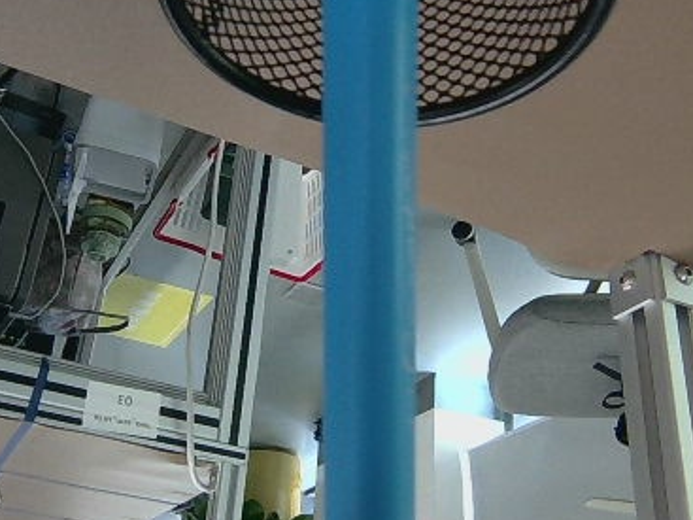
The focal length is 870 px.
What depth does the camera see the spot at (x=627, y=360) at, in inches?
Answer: 17.7
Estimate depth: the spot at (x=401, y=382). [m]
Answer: 0.120
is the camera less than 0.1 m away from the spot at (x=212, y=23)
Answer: no
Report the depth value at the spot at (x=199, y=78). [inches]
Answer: 13.8
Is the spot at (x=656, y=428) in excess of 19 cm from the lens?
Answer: yes
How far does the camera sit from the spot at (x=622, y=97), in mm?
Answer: 347
